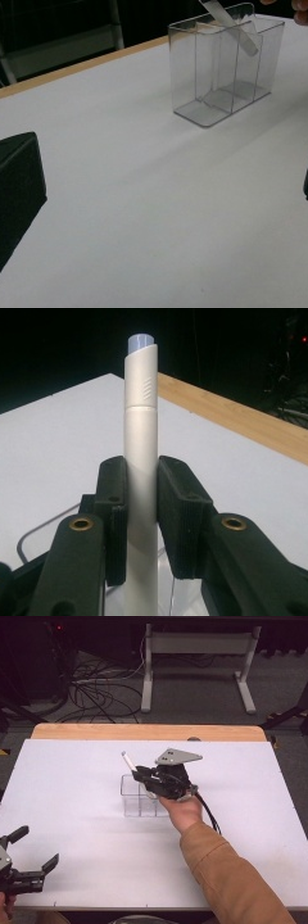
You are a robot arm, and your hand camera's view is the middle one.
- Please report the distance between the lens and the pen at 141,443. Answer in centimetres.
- Maybe 8.9 cm.
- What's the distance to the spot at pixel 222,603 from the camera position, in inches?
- Depth: 2.6 in.
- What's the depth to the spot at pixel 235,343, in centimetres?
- Roughly 137.7 cm.
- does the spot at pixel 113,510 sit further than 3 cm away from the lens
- yes
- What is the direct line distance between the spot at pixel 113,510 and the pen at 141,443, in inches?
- Around 1.1 in.
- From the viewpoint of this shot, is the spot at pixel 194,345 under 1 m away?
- no
